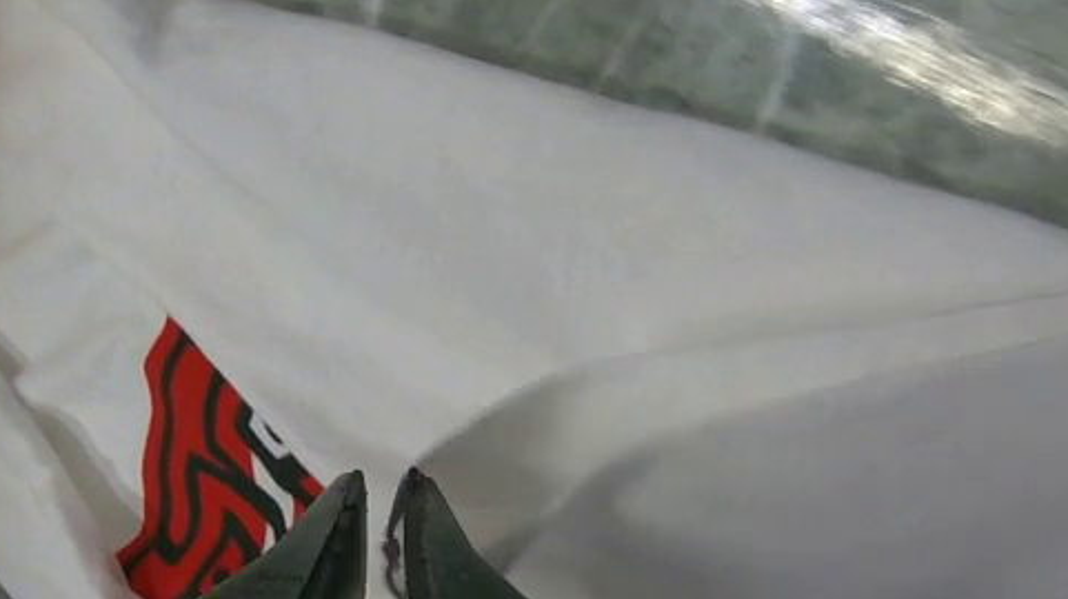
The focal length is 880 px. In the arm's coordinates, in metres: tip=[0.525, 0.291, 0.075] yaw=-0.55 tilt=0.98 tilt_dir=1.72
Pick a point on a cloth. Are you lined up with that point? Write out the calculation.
Cloth: pixel (736, 387)
Spot straight below the gripper: (524, 450)
Error right in the image ≈ 0.044 m
Error up in the image ≈ 0.019 m
Image right, in the arm's axes = (cos(yaw), sin(yaw)) = (cos(-0.55), sin(-0.55)) = (0.853, -0.523)
Image up, in the arm's axes = (-sin(yaw), cos(yaw)) = (0.523, 0.853)
Move = error right * image right + error up * image up = 0.044 * (0.853, -0.523) + 0.019 * (0.523, 0.853) = (0.047, -0.007) m
New position = tip + move = (0.525, 0.291) + (0.047, -0.007) = (0.572, 0.284) m
Distance to move = sqrt(0.047^2 + (-0.007)^2) = 0.048 m
Lined up (within 0.02 m)? 0.048 >= 0.02, so no
